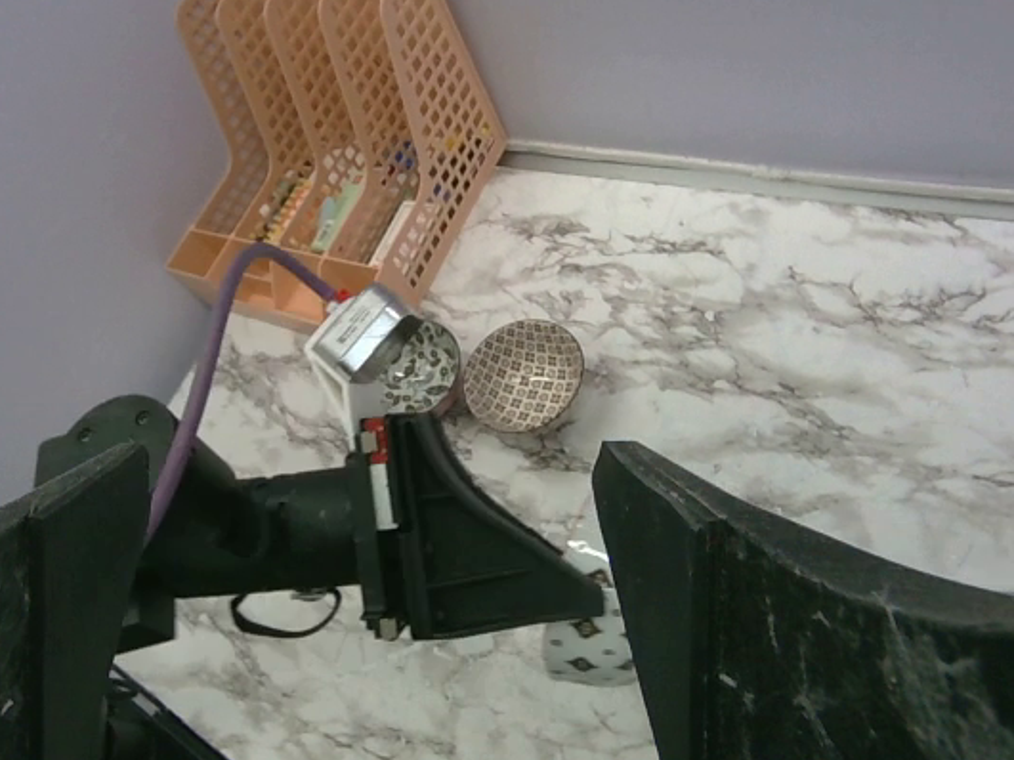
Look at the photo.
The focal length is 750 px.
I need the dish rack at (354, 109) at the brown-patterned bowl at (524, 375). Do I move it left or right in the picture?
Right

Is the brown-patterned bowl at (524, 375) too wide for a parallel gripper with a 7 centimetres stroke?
Yep

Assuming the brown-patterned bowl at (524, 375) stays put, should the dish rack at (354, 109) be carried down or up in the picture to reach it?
Down

